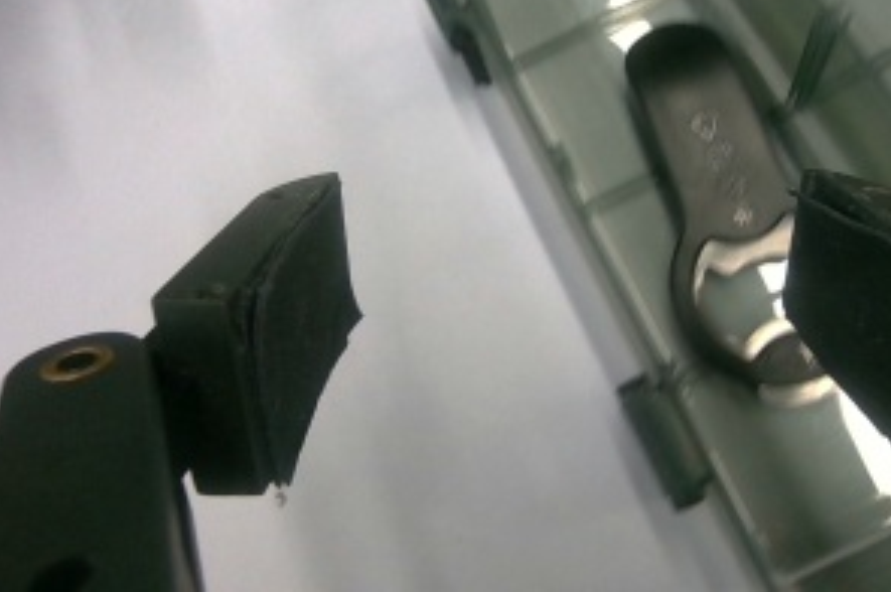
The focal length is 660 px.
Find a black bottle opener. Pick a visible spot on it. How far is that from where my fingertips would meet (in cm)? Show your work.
Where the fingertips would meet: pixel (573, 267), depth ≈ 11.2 cm
Black bottle opener: pixel (693, 83), depth ≈ 16.7 cm
Forward = object depth − fingertip depth = 16.7 − 11.2 = 5.5 cm
Right of the fingertips ≈ 3.5 cm
Down from the fingertips ≈ -4.4 cm
Distance = √(forward² + right² + down²) = √(5.5² + 3.5² + (-4.4)²) = 7.9 cm
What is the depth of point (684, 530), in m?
0.15
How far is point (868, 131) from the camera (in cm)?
16.4
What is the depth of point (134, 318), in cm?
19.6
